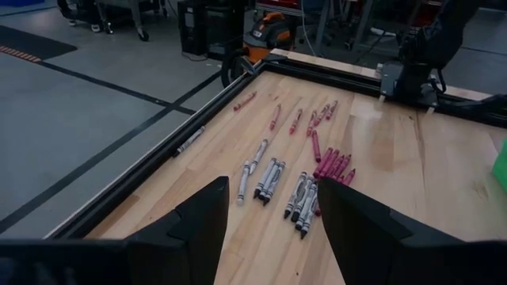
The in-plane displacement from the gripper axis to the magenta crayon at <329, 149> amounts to 4.7 inches right and 4.1 inches down.
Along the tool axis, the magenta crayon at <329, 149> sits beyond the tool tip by 12.6 inches.
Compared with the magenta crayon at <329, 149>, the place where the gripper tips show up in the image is lower.
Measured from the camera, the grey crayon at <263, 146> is 17.5 inches away.
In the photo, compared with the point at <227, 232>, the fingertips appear higher.
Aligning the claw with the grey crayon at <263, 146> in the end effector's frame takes 0.1 inches right and 3.8 inches down.
